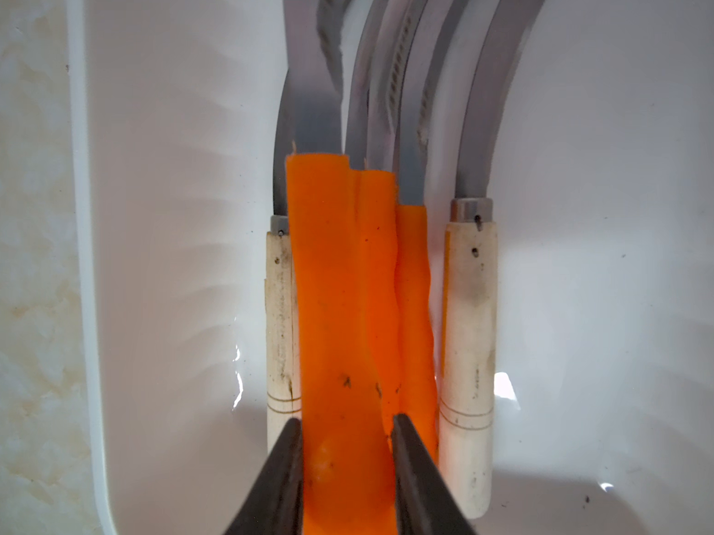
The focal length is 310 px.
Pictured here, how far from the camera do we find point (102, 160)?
11.0cm

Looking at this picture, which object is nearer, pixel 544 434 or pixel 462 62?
pixel 462 62

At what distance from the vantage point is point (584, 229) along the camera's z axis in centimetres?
13.7

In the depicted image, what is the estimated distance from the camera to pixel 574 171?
134 mm

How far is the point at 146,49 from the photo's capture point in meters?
0.118

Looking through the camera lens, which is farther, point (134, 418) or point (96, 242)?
point (134, 418)

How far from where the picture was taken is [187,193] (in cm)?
14.4

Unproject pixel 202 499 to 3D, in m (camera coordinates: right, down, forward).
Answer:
(-0.079, 0.110, 0.158)

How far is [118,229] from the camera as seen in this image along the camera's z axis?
0.390 ft

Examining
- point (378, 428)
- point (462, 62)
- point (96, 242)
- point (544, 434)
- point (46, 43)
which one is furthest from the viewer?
point (46, 43)

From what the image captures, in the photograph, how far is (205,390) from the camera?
0.556 feet

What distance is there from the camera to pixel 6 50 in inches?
7.69

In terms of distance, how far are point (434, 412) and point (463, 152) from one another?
0.110 m

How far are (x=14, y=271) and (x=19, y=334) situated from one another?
46 mm

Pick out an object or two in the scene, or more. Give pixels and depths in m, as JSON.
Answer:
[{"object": "small sickle", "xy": [340, 305], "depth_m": 0.082}]

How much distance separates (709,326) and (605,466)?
75 mm

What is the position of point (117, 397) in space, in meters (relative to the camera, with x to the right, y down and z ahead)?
(-0.101, 0.051, 0.128)
